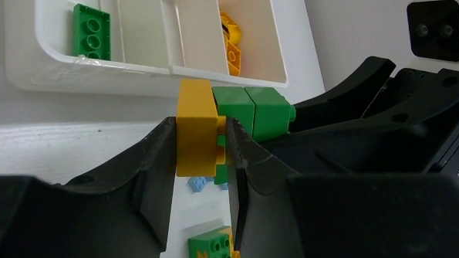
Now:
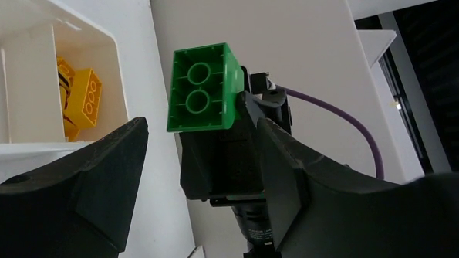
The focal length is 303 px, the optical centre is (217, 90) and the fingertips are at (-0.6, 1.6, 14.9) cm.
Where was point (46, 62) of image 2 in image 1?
[211, 12]
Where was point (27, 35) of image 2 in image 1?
out of view
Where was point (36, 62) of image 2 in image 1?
[203, 12]
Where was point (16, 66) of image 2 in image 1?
[187, 18]
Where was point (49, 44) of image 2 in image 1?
out of view
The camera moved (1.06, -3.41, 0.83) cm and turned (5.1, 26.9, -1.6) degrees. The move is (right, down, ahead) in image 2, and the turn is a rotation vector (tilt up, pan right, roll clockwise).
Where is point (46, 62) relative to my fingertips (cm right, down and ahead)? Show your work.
Match in image 1: (211, 12)
Lens distortion: small
Without the rotation = (211, 12) rotated by (-5.1, -26.9, 1.6) degrees = (60, 30)
Parallax in y = 30 - 62 = -32 px
Pixels from centre = 30 - 90 = -60 px
Depth = (focal length * move down - pixels from centre * move ahead) / parallax = (303 * (-3.41) - (-60) * 0.83) / (-32) = (-1033.23 - (-49.8)) / (-32) = -983.43 / (-32) = 30.7 cm
Right of the camera ~ -17.6 cm
Down from the camera ~ -2.8 cm
From the fingertips = (right, down, depth) - fingertips = (-17.6, -2.8, 30.7) - (-0.6, 1.6, 14.9) = (-17.0, -4.4, 15.8) cm
Is that point where the fingertips would close? no
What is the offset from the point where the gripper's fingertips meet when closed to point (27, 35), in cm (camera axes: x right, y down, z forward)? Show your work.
Match in image 1: out of view, so can't triangulate
Depth by eye ~ 31.1 cm
Right of the camera ~ -19.8 cm
Down from the camera ~ -5.7 cm
From the fingertips = (right, down, depth) - fingertips = (-19.8, -5.7, 31.1) - (-0.6, 1.6, 14.9) = (-19.2, -7.3, 16.2) cm
Is that point where the fingertips would close? no
